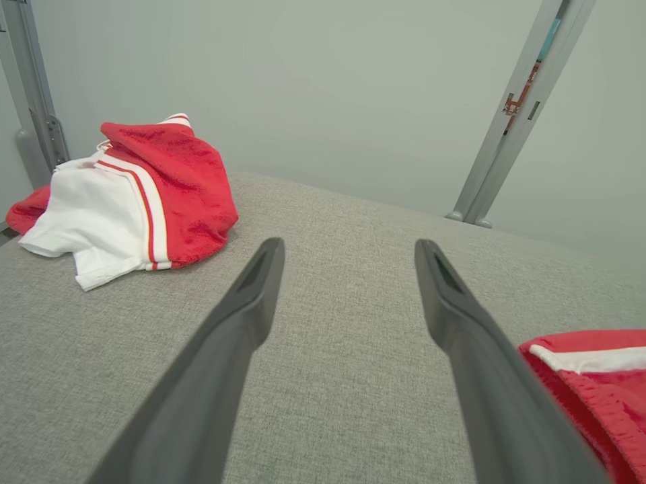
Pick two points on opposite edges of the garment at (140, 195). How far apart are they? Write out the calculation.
Actual span ≈ 20.4 cm
Endpoints: (15, 230), (224, 172)
Span in the image = √((224 − 15)² + (230 − 172)²) = 217 px
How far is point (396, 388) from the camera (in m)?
0.214
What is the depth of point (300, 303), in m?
0.258
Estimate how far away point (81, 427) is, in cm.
16.7
